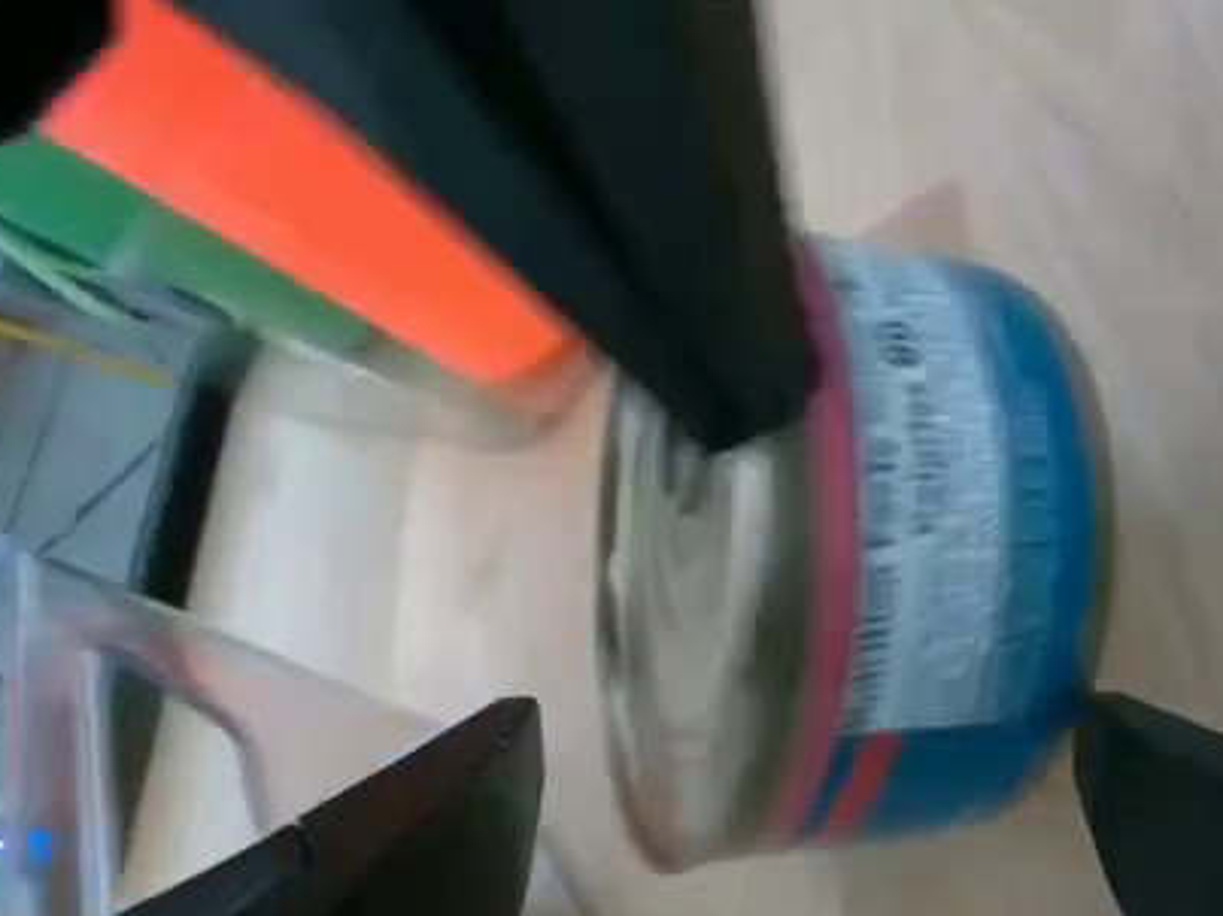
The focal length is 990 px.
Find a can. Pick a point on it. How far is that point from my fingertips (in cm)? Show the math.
Where the fingertips would meet: at (806, 728), depth ≈ 11.0 cm
Can: at (860, 562), depth ≈ 9.5 cm
Ahead = object depth - fingertip depth = 9.5 - 11.0 = -1.5 cm
Right of the fingertips ≈ 0.4 cm
Down from the fingertips ≈ -1.8 cm
Total distance = √(ahead² + right² + down²) = √((-1.5)² + 0.4² + (-1.8)²) = 2.4 cm
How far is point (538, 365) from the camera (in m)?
0.271
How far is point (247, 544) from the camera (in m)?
0.382
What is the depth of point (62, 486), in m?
3.670
